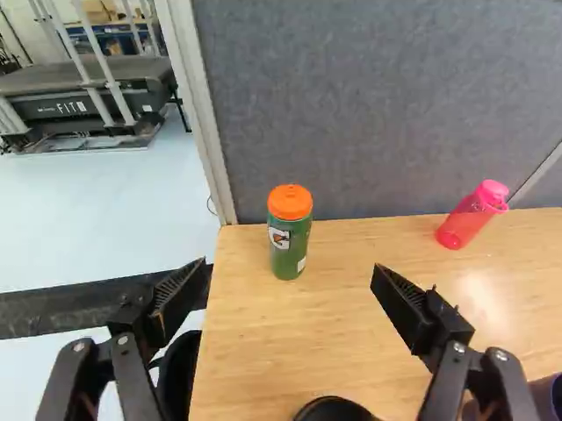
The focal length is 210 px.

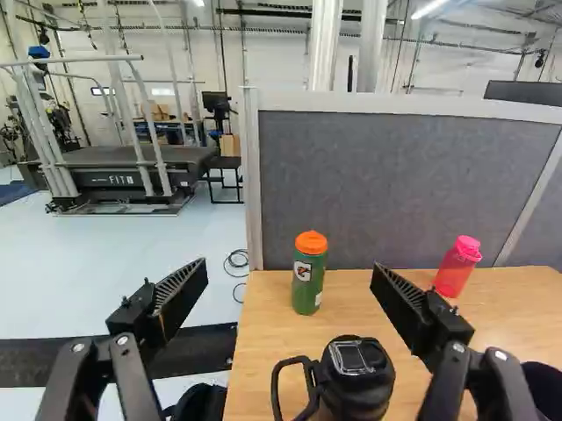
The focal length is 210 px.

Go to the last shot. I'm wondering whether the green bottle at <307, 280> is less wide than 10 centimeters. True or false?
True.
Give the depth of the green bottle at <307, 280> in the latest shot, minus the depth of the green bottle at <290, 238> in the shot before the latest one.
12.4 centimeters.
